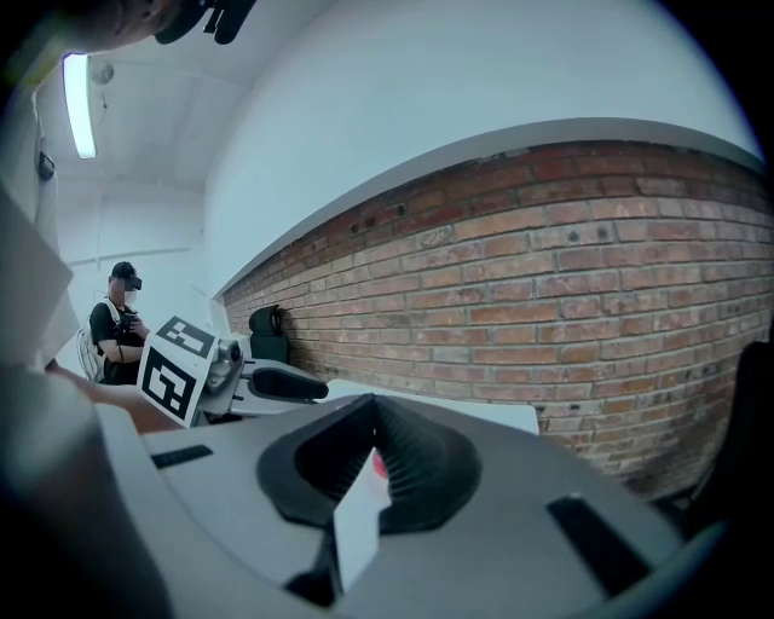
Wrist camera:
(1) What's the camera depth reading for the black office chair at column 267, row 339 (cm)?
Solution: 86.7 centimetres
